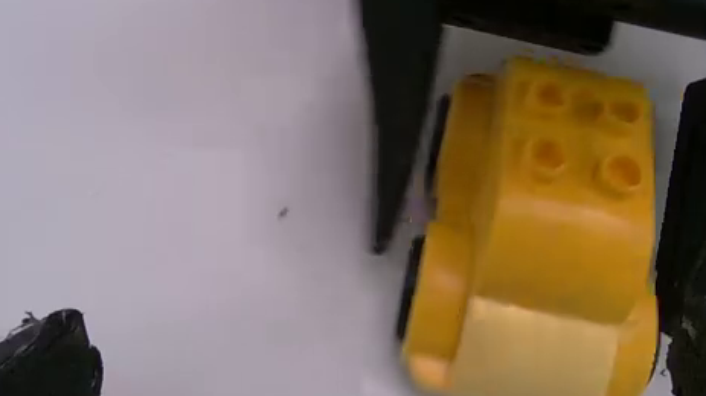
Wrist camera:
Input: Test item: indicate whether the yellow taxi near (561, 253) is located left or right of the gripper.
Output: right
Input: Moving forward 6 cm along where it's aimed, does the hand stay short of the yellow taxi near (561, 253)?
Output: No
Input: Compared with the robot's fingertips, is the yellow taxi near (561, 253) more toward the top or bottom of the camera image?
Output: Top
